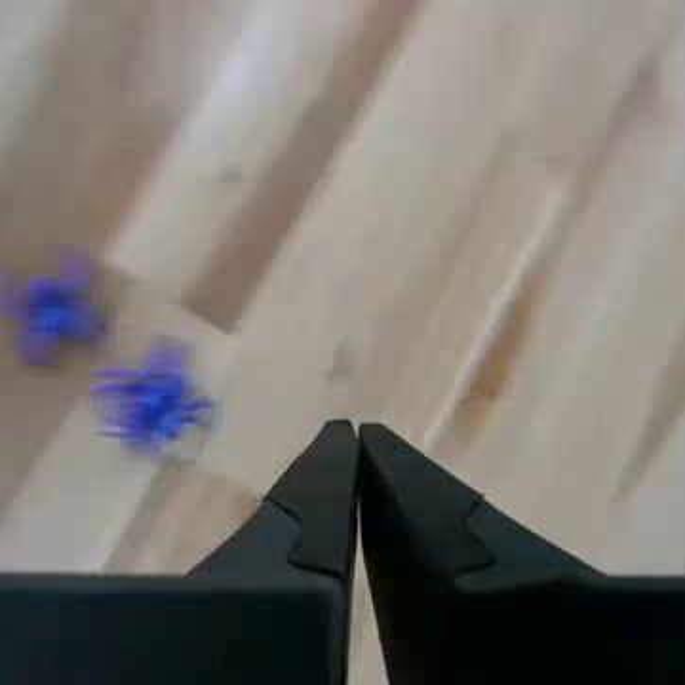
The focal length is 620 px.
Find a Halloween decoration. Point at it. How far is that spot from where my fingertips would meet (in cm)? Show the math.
Where the fingertips would meet: pixel (363, 455), depth ~ 11.0 cm
Halloween decoration: pixel (147, 402), depth ~ 18.1 cm
Forward = object depth - fingertip depth = 18.1 - 11.0 = 7.1 cm
Right of the fingertips ~ -5.7 cm
Down from the fingertips ~ -0.3 cm
Total distance = sqrt(forward**2 + right**2 + down**2) = sqrt(7.1**2 + (-5.7)**2 + (-0.3)**2) = 9.1 cm
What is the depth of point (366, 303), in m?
0.21
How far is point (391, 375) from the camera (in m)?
0.21
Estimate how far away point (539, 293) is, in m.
0.24
